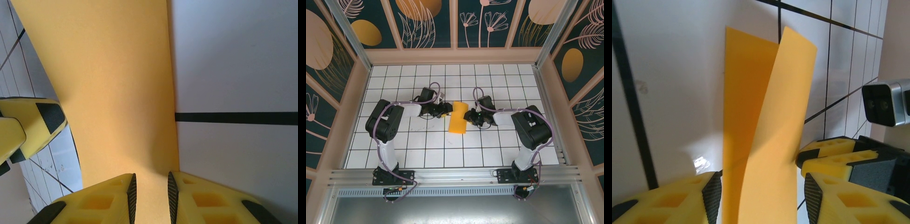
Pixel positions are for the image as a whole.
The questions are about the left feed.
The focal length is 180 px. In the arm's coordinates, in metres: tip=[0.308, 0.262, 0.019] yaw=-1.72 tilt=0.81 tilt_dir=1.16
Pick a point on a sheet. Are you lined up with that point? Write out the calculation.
Sheet: at (111, 83)
Spot straight below the gripper: (158, 178)
Error right in the picture: about -0.023 m
Error up in the picture: about 0.048 m
Picture right, in the arm's axes = (cos(yaw), sin(yaw)) = (cos(-1.72), sin(-1.72)) = (-0.149, -0.989)
Picture up, in the arm's axes = (-sin(yaw), cos(yaw)) = (0.989, -0.149)
Move = error right * picture right + error up * picture up = -0.023 * (-0.149, -0.989) + 0.048 * (0.989, -0.149) = (0.051, 0.016) m
Goal = tip + move = (0.308, 0.262) + (0.051, 0.016) = (0.359, 0.278) m
Distance to move = sqrt(0.051^2 + 0.016^2) = 0.053 m
Lined up (within 0.02 m)? 0.053 >= 0.02, so no
